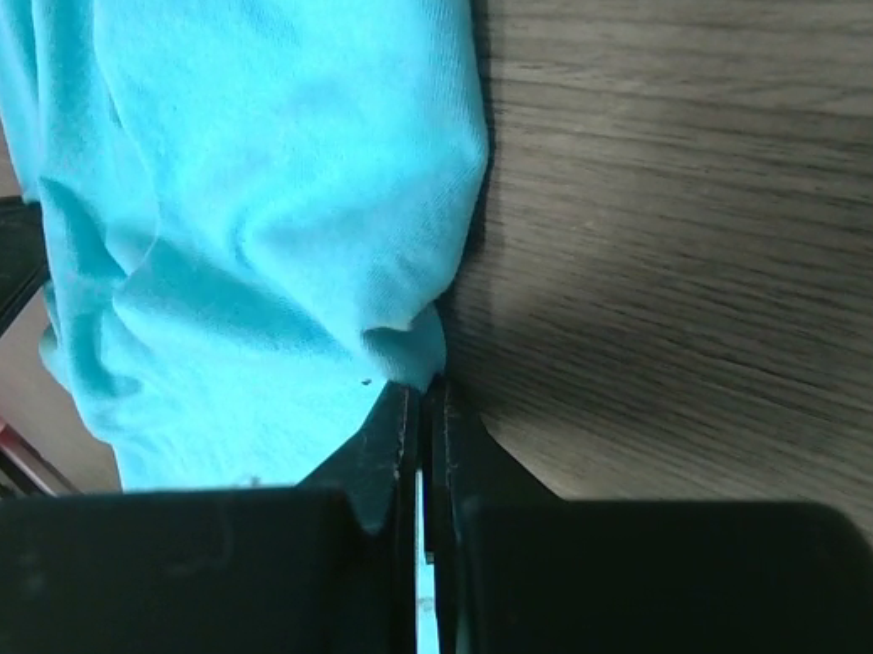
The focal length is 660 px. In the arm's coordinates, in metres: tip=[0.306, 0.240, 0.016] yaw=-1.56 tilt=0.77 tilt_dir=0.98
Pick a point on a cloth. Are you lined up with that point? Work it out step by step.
Cloth: pixel (241, 96)
Going straight down, the gripper lands at: (444, 385)
Gap right in the image: about -0.048 m
Gap up in the image: about 0.061 m
Image right, in the arm's axes = (cos(yaw), sin(yaw)) = (cos(-1.56), sin(-1.56)) = (0.011, -1.000)
Image up, in the arm's axes = (-sin(yaw), cos(yaw)) = (1.000, 0.011)
Move = gap right * image right + gap up * image up = -0.048 * (0.011, -1.000) + 0.061 * (1.000, 0.011) = (0.060, 0.049) m
New position = tip + move = (0.306, 0.240) + (0.060, 0.049) = (0.366, 0.289) m
Length of the move = sqrt(0.060^2 + 0.049^2) = 0.077 m
Lined up (within 0.02 m)? 0.077 >= 0.02, so no
